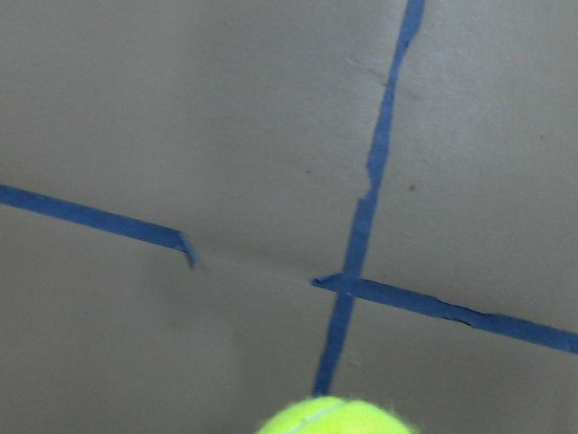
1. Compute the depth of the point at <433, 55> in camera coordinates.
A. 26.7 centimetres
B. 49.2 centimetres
A. 26.7 centimetres
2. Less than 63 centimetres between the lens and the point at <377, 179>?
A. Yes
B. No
A. Yes
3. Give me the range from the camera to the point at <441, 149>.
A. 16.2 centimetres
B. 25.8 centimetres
B. 25.8 centimetres
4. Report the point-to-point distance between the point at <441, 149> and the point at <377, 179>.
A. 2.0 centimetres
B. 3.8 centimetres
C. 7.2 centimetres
B. 3.8 centimetres
